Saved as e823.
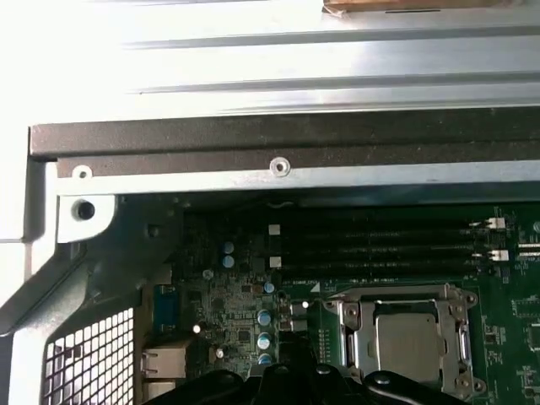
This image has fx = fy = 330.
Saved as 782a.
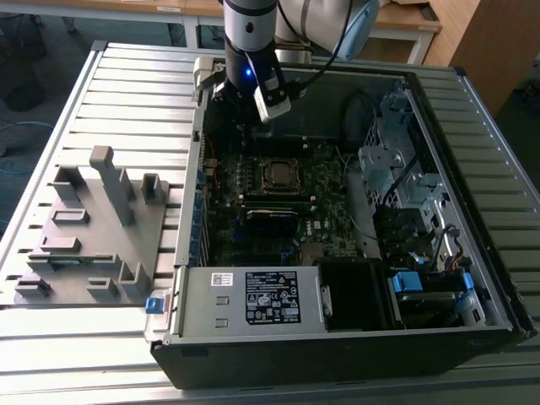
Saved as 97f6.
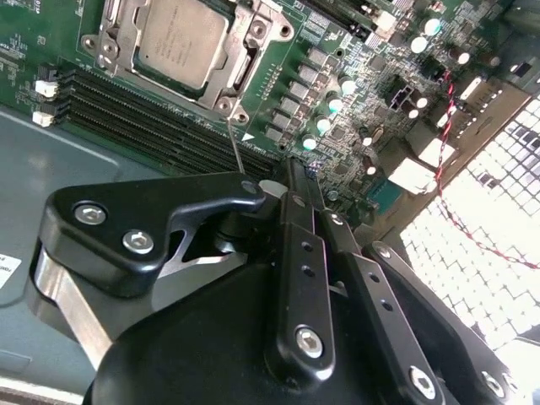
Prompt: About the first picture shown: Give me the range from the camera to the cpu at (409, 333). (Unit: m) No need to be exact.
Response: In camera coordinates, the cpu at (409, 333) has a depth of 0.21 m.

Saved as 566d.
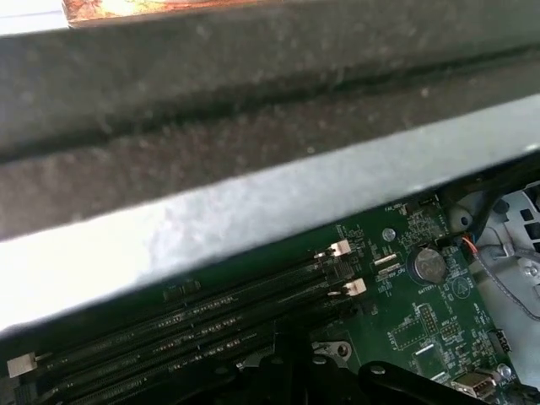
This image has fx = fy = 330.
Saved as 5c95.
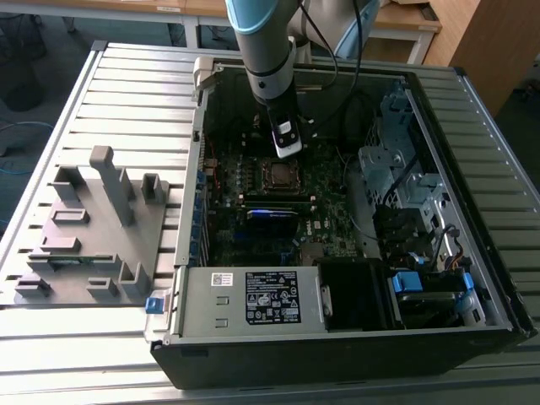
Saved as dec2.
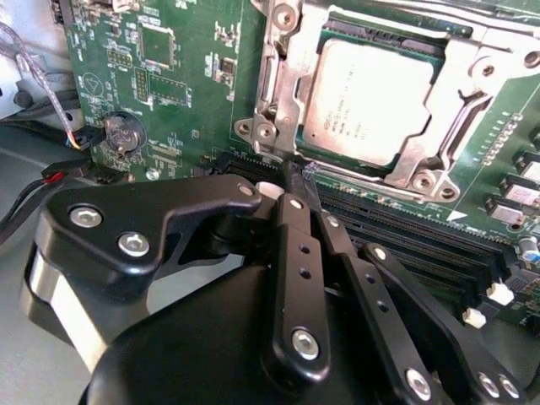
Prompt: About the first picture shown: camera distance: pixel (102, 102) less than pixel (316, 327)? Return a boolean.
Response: False

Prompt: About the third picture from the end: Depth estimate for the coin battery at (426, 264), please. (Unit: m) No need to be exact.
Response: The coin battery at (426, 264) appears at a camera distance of 0.19 m.

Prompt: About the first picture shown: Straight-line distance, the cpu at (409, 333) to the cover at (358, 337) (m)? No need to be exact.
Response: A string stretched from the cpu at (409, 333) to the cover at (358, 337) would measure 0.03 m.

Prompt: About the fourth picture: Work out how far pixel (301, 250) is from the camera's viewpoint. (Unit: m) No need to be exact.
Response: The camera sees pixel (301, 250) at a depth of 0.18 m.

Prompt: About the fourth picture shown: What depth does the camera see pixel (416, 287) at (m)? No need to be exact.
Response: Looking through the camera, pixel (416, 287) is about 0.19 m away.

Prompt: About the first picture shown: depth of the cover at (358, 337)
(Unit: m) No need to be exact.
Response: The cover at (358, 337) has a depth from the camera of 0.21 m.

